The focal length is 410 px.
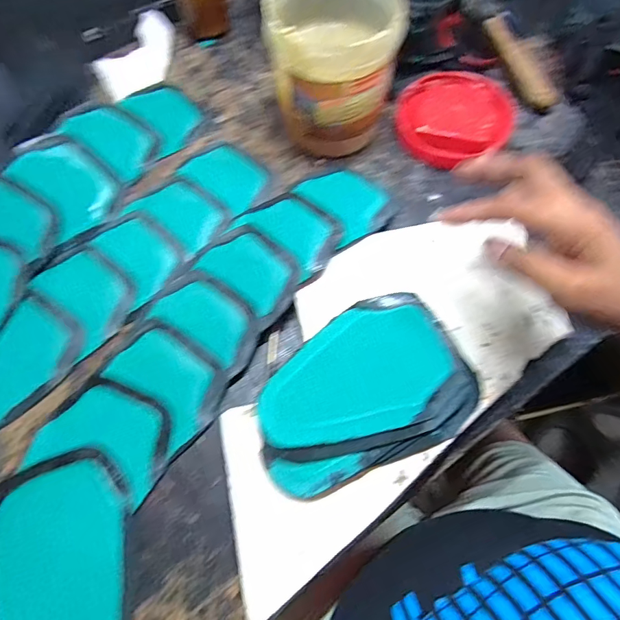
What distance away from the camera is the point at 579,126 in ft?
1.507

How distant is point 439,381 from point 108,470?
0.267 m

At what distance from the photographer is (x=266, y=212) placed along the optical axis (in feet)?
1.330

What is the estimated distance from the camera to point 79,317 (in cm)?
37.6

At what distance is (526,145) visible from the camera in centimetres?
46.6

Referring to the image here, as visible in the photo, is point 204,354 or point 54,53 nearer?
point 204,354

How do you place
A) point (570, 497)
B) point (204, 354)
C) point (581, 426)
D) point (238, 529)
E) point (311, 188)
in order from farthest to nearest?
point (581, 426) > point (570, 497) > point (311, 188) > point (204, 354) > point (238, 529)

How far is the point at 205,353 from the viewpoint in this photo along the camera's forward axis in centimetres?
35.1

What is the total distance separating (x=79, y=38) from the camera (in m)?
0.524

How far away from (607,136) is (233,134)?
1.343 ft

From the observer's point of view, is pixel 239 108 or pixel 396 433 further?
pixel 239 108

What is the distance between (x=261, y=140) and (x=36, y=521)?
0.409 m

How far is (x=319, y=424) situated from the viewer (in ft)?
1.003

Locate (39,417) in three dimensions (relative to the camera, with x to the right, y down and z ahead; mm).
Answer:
(-230, 91, 348)

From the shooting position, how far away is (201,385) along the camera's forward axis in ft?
1.125

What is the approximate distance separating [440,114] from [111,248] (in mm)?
367

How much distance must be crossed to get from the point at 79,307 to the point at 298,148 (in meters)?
0.277

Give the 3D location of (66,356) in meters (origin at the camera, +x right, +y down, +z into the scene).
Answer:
(-0.216, 0.041, 0.365)

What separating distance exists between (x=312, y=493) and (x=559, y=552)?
0.499ft

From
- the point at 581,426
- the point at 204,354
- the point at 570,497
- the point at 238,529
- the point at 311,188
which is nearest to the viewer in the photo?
the point at 238,529

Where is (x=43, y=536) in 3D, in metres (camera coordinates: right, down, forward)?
(-0.194, 0.165, 0.298)

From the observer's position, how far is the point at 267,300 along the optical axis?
14.03 inches
